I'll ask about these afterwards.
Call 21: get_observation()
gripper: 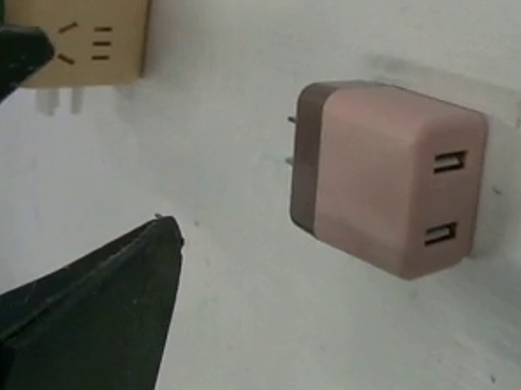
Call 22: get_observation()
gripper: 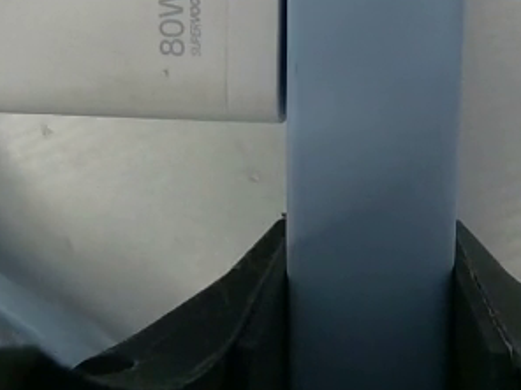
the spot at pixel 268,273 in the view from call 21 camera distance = 25.4cm
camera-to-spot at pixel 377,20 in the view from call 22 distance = 10.1cm
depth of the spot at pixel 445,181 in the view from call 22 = 10.5cm
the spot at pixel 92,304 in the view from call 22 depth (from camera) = 17.9cm
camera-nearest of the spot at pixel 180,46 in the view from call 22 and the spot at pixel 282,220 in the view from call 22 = the spot at pixel 180,46 in the view from call 22
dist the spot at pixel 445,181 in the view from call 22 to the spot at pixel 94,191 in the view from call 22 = 9.5cm
